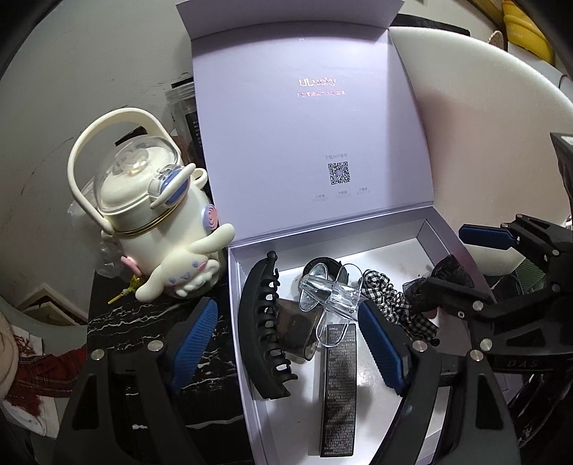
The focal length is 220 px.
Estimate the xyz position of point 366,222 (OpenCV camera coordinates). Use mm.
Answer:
(78, -19, 201)

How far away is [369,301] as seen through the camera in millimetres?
108

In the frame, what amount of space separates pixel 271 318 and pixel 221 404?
0.342ft

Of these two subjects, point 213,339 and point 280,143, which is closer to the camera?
point 280,143

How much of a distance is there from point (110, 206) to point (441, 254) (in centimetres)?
30.9

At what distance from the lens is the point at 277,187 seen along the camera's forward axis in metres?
0.182

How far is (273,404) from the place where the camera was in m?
0.150

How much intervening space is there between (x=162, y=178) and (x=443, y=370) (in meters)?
0.178

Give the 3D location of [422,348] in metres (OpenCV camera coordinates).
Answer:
(0.055, 0.042, 0.068)

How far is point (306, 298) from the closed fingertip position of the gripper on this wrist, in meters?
0.047

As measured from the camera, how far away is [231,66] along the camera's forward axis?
0.150 m

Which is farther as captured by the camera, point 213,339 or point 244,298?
point 213,339

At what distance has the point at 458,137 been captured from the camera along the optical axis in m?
0.144

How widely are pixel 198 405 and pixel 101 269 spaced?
0.573ft

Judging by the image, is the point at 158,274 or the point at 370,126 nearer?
the point at 158,274

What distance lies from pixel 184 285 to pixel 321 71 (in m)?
0.227

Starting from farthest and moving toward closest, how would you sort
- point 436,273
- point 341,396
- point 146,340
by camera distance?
point 146,340 > point 436,273 > point 341,396

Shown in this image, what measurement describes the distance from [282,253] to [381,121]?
16.3cm

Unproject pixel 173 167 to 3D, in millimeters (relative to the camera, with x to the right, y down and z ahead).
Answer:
(-74, -49, 126)

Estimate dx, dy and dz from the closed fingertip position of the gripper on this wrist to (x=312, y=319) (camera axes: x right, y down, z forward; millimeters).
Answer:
(21, 26, 33)

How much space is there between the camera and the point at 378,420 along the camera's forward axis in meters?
0.129

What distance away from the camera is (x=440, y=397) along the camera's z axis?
0.127 m

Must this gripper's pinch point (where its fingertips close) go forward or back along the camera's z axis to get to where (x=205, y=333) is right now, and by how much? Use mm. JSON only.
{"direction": "back", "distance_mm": 37}

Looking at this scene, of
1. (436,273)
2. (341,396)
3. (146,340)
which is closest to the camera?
(341,396)

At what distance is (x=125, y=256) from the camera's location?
147 millimetres

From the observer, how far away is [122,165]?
11.9 centimetres

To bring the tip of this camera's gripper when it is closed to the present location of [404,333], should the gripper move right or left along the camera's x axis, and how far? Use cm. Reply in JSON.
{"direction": "right", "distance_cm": 5.2}
